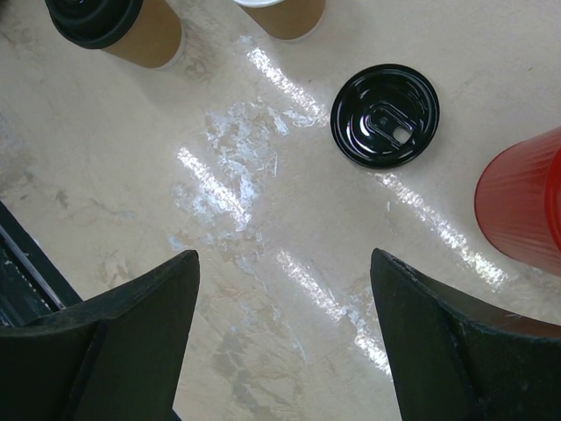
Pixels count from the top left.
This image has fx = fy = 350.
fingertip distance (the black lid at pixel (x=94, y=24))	0.26 meters
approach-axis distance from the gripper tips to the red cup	0.06 meters
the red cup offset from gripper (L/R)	0.14 meters right
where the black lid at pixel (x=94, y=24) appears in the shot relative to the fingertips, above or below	above
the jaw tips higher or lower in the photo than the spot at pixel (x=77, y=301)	higher
